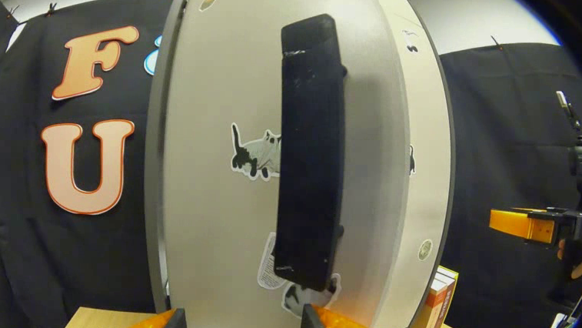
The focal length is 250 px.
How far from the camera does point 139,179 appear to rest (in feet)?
2.071

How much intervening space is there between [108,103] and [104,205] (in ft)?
1.217

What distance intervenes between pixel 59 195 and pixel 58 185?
1.56 inches

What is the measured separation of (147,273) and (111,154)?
461mm

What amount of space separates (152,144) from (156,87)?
0.087 m

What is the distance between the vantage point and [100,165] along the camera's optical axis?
57.6 cm

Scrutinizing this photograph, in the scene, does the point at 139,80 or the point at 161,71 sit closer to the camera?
the point at 161,71

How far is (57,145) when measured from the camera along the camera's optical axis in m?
0.508

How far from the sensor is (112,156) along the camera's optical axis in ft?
1.949

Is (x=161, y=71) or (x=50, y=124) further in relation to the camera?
(x=50, y=124)

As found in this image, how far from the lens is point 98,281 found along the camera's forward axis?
0.540m

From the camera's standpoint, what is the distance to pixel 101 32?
1.926 feet

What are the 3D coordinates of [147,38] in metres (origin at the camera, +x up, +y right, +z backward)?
(0.544, -0.476, -0.674)

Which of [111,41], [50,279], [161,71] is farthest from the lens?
[111,41]

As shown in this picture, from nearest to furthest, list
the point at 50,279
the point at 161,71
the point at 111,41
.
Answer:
the point at 161,71 < the point at 50,279 < the point at 111,41

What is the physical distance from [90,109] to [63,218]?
0.411m

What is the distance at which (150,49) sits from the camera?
2.216 feet

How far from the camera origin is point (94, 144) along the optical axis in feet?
1.871

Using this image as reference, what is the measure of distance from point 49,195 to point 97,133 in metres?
0.287

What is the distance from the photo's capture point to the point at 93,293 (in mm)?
522

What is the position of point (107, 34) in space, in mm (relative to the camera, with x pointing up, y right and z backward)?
(593, -622, -600)

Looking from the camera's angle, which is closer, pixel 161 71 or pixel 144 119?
pixel 161 71

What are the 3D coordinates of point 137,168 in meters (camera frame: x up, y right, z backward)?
(-0.001, -0.453, -0.629)
